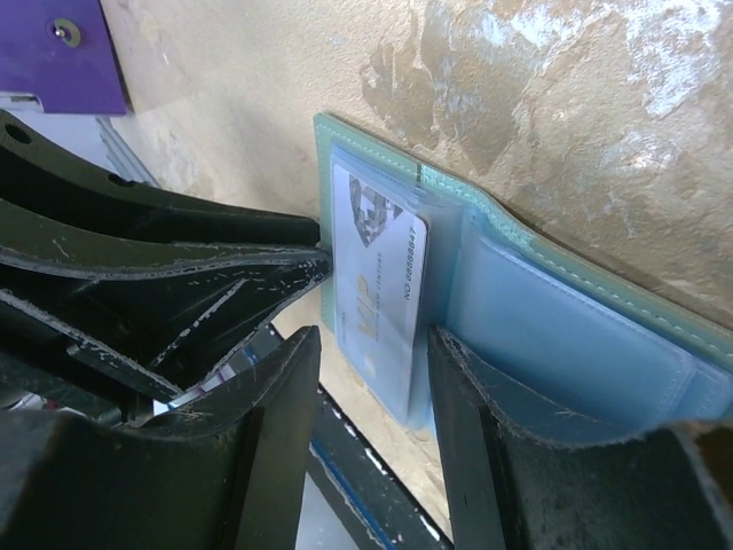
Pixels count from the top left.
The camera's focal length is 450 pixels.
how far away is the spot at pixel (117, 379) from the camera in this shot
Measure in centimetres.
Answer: About 15.7 centimetres from the camera.
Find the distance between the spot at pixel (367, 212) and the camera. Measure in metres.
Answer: I'd estimate 0.146 metres.
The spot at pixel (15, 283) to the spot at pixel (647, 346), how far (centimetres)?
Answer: ~16.0 centimetres
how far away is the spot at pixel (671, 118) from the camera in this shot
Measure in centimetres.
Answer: 8.0 centimetres.
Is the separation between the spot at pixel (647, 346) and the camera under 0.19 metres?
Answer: yes
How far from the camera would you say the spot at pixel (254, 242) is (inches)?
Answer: Somewhere near 7.3 inches.
